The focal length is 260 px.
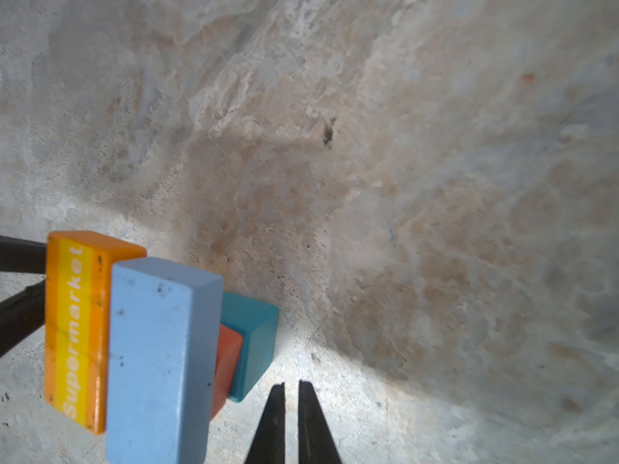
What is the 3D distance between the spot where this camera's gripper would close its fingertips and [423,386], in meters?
0.06

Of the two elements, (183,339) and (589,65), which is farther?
(589,65)

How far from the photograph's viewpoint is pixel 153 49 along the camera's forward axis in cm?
13.6

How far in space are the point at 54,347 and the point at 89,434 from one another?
0.495ft

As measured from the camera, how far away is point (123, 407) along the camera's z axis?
0.07m

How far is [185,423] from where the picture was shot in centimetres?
6.5

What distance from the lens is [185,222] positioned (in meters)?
0.13

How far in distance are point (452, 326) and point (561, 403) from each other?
4.0 cm

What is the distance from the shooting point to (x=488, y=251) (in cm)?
9.8

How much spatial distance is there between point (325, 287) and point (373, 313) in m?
0.02

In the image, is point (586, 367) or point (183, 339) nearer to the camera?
point (183, 339)

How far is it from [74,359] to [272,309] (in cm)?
7.1

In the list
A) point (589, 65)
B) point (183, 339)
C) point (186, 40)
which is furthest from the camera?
point (186, 40)

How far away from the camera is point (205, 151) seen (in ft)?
0.42

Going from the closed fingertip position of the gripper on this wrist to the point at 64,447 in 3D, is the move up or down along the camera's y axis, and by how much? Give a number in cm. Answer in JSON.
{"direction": "down", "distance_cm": 9.7}

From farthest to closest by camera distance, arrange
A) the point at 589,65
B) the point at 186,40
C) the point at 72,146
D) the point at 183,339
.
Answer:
1. the point at 72,146
2. the point at 186,40
3. the point at 589,65
4. the point at 183,339

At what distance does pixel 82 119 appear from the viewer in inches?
6.01

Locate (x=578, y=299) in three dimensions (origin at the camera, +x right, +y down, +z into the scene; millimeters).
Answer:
(88, 21, 91)

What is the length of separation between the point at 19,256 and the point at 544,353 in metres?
0.19

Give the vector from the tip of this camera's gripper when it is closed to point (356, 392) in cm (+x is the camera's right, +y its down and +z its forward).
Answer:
(2.8, 0.9, 2.2)

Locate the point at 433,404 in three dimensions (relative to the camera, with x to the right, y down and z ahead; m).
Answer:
(0.049, 0.064, 0.103)

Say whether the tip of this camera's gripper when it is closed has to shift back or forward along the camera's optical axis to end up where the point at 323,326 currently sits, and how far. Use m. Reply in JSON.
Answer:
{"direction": "forward", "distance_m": 0.025}

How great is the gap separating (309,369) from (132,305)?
0.08 meters

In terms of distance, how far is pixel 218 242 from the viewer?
12.9 cm

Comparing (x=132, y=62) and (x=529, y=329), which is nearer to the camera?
(x=529, y=329)

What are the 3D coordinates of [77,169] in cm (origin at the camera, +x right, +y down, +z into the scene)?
(-14.6, -3.7, 15.6)

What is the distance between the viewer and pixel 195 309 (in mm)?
64
